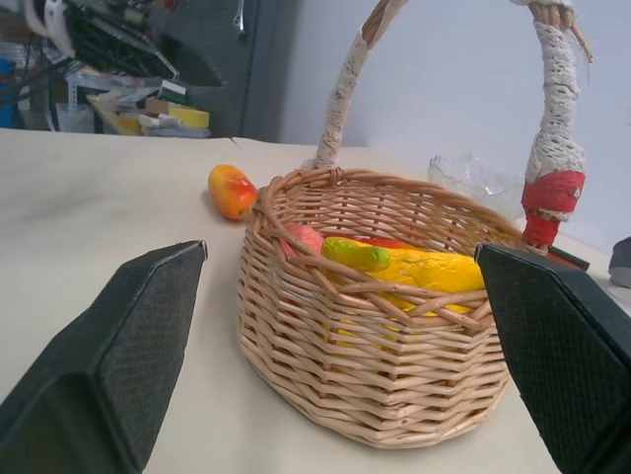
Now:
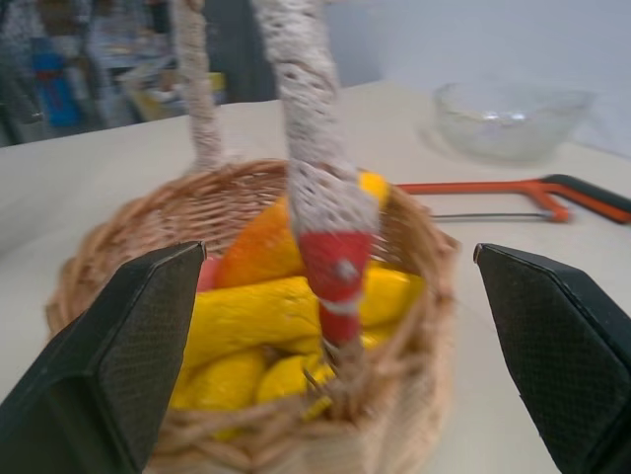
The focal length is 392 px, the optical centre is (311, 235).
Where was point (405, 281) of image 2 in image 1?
hidden
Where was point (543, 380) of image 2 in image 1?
on the gripper
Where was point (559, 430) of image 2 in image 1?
on the gripper
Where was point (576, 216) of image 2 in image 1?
hidden
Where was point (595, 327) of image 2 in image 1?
on the gripper
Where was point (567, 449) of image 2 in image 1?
on the gripper
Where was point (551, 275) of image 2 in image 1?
on the gripper
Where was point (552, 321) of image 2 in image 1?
on the gripper
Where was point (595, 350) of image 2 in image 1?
on the gripper
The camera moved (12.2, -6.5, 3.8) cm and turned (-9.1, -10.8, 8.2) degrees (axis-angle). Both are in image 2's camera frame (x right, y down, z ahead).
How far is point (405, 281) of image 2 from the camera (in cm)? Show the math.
Same point in image 1: hidden, so can't triangulate
Estimated depth: about 21.0 cm
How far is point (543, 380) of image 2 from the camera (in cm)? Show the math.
Same point in image 1: it moves with the camera, so can't triangulate
Estimated depth: about 7.2 cm
